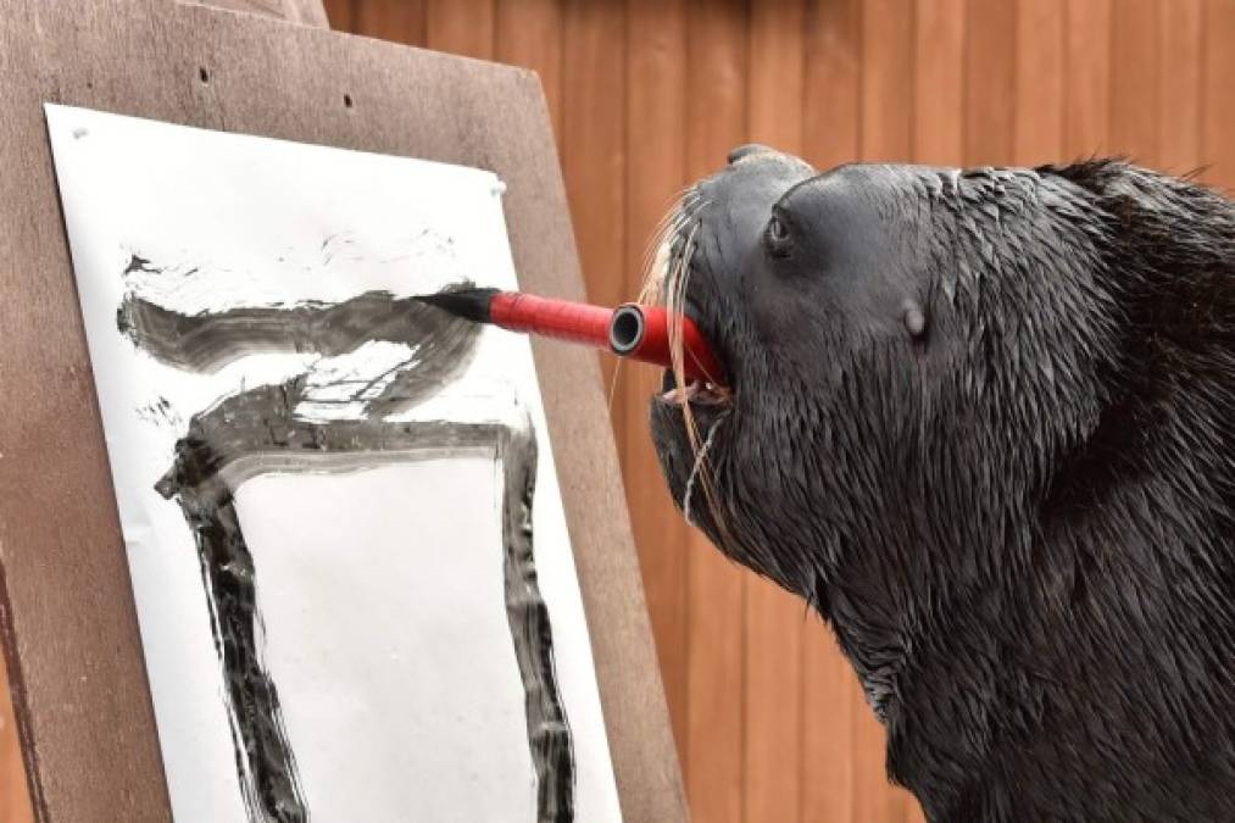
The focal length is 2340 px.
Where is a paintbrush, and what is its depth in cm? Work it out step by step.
Position in the image: (587, 327)
Edge pixels: (416, 296), (716, 356)
Span in pixels = sqrt((716 - 416)^2 + (356 - 296)^2) = 306 px
Real span ≈ 24.7 cm
Distance = focal length * real span / span in pixels = 2340 * 24.7 / 306 = 188.9 cm
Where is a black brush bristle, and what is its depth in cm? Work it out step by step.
Position in the image: (462, 302)
Edge pixels: (415, 298), (488, 305)
Span in pixels = sqrt((488 - 415)^2 + (305 - 298)^2) = 73 px
Real span ≈ 6.5 cm
Distance = focal length * real span / span in pixels = 2340 * 6.5 / 73 = 208.4 cm
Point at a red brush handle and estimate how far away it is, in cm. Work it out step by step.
Position in the image: (552, 317)
Edge pixels: (489, 305), (607, 329)
Span in pixels = sqrt((607 - 489)^2 + (329 - 305)^2) = 120 px
Real span ≈ 10.1 cm
Distance = focal length * real span / span in pixels = 2340 * 10.1 / 120 = 196.9 cm
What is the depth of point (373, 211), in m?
2.101
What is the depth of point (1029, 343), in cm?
171.3
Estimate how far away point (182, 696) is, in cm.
184.8
